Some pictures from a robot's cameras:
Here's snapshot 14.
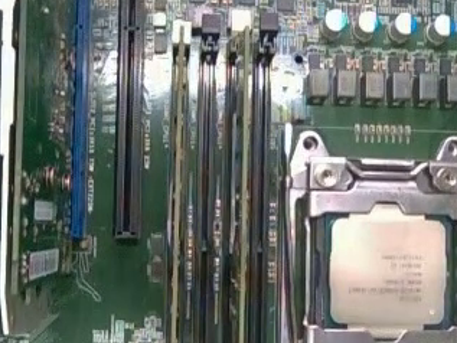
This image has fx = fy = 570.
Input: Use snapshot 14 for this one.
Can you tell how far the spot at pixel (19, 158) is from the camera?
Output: 141 millimetres.
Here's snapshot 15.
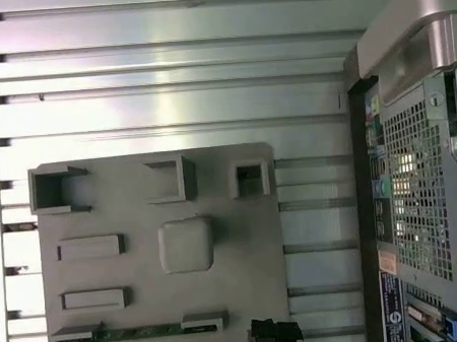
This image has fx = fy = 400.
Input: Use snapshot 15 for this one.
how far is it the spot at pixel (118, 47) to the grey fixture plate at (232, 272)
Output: 235 millimetres.
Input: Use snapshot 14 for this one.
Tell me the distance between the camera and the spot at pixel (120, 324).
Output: 206 millimetres.
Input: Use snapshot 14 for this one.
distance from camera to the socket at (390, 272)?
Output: 208 millimetres.
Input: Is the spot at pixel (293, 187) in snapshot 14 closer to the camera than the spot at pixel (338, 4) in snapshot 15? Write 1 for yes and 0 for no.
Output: 1
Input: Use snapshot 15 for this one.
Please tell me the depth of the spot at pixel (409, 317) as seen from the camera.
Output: 329 millimetres.
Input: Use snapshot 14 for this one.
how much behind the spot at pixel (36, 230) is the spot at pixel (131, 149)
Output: 57 millimetres.
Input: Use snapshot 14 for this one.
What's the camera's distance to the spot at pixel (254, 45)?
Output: 214 millimetres.
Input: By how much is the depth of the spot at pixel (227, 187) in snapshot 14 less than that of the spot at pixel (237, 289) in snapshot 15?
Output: 147 millimetres.
